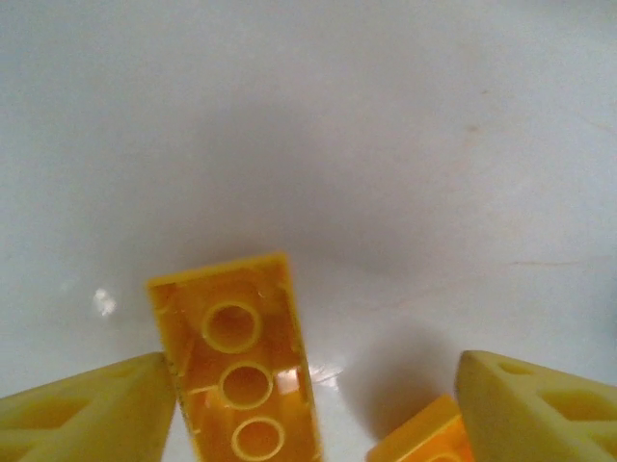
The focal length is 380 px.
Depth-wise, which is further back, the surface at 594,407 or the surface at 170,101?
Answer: It's the surface at 170,101.
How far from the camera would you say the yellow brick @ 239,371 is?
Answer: Looks like 3.5 in.
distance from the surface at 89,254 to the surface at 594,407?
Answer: I'd say 4.6 in.
